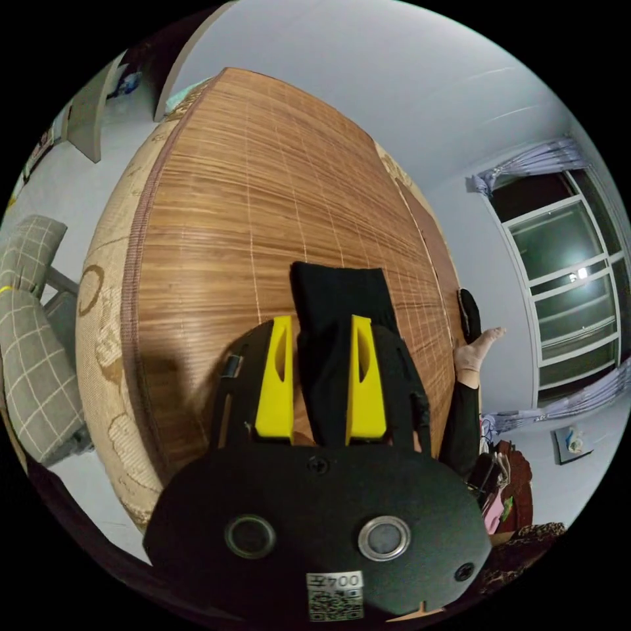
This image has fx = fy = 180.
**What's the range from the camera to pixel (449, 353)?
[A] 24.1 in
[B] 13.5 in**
[A]

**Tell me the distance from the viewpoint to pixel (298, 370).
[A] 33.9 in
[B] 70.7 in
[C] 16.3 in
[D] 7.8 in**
[D]

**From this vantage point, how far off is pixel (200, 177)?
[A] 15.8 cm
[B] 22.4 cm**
[A]

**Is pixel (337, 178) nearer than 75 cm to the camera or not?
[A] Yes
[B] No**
[A]

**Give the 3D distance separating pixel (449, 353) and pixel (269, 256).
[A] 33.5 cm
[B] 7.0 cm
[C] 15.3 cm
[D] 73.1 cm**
[D]

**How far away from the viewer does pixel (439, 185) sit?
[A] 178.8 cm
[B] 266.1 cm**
[A]

